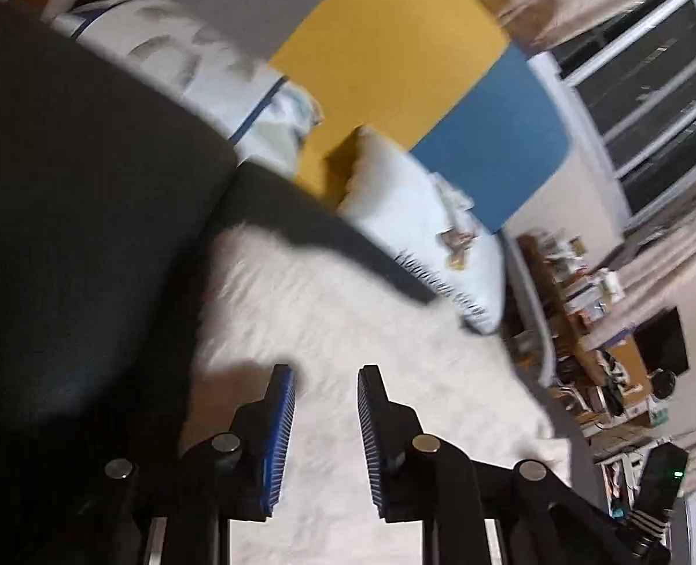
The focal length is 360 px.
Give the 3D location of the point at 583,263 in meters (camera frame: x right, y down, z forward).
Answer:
(0.990, -0.075, 1.252)

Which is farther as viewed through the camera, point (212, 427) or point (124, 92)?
point (124, 92)

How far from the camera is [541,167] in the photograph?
2.871 ft

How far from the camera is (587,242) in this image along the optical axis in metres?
1.322

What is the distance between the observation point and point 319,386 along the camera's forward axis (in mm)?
145

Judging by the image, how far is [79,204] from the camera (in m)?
0.137

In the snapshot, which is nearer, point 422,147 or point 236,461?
point 236,461

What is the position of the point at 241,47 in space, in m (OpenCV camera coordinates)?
(-0.220, -0.504, 0.612)

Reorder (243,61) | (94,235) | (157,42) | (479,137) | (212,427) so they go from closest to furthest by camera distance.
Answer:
(212,427)
(94,235)
(157,42)
(243,61)
(479,137)

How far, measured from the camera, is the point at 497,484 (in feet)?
0.222

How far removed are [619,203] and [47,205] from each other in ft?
6.008

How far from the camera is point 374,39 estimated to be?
63.7cm

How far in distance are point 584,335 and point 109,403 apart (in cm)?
148.0

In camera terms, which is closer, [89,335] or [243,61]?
[89,335]

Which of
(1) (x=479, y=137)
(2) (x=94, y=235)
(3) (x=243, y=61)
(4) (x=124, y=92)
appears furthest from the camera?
(1) (x=479, y=137)

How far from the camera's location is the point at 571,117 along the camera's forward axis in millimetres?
1019

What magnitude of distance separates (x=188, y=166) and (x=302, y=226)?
91 millimetres

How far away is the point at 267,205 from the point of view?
240mm

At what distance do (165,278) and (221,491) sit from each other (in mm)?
127

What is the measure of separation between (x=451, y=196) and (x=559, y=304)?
2.163ft

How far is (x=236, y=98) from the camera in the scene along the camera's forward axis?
462 millimetres

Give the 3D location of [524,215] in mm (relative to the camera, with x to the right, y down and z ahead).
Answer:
(695, -257, 1255)
